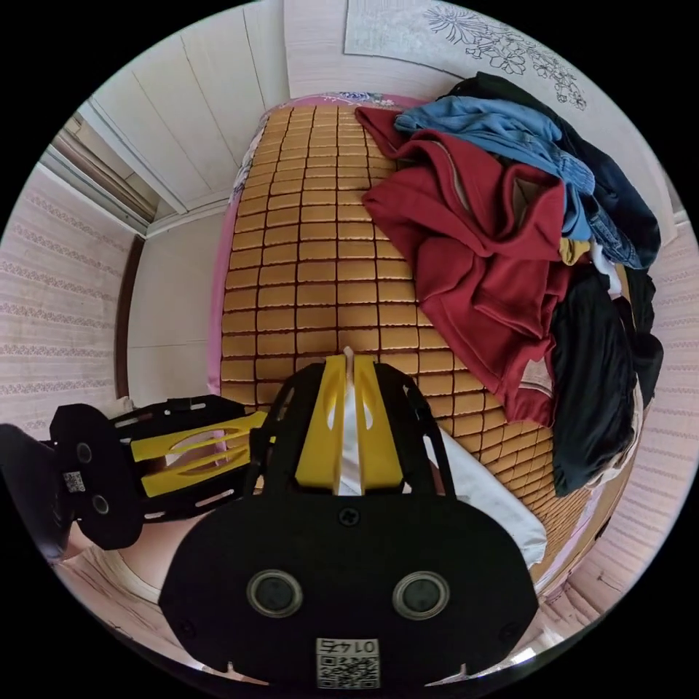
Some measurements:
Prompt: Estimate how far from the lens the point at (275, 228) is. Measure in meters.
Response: The point at (275, 228) lies at roughly 0.207 meters from the camera.

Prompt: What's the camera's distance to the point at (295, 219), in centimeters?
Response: Seen from the camera, the point at (295, 219) lies at a depth of 20.7 centimeters.

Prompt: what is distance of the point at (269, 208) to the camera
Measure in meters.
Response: The point at (269, 208) has a depth from the camera of 0.206 meters.

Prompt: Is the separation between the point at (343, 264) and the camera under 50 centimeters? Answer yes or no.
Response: Yes

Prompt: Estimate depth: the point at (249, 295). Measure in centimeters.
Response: Looking through the camera, the point at (249, 295) is about 20.4 centimeters away.

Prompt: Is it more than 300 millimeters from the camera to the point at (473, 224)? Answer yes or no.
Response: No

